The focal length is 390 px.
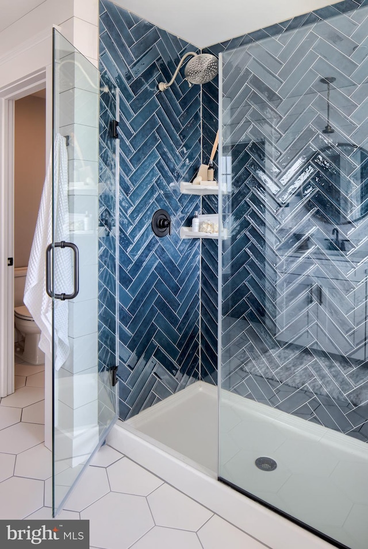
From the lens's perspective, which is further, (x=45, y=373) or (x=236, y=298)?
(x=45, y=373)

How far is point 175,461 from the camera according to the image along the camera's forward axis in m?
2.02

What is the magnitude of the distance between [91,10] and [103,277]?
1.47 metres

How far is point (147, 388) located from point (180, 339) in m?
0.45

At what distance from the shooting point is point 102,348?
7.37 ft

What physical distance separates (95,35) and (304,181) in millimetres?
1460

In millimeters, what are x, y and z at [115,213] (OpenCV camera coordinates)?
(-416, -368, 2369)

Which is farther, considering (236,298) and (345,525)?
(236,298)

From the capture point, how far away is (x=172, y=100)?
2.72 meters

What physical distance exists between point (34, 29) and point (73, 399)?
2.15 m

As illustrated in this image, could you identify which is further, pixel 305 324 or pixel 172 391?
pixel 172 391

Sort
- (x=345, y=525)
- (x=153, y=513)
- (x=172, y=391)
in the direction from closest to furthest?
(x=345, y=525) < (x=153, y=513) < (x=172, y=391)

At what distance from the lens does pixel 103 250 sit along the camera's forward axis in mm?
2221

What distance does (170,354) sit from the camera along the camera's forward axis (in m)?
2.88

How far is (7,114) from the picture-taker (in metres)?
2.88

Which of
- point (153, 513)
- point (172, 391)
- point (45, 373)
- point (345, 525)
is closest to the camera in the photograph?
point (345, 525)

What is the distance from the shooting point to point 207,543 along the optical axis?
1666 mm

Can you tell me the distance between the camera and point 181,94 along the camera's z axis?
2799 mm

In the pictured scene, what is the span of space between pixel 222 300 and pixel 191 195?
129 centimetres

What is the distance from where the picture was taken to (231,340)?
195 centimetres

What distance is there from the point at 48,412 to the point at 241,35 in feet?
9.15

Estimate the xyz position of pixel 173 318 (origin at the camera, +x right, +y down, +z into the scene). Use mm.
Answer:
(-74, 324, 2879)

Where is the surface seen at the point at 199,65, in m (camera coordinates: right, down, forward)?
(0.09, -1.21, 2.27)
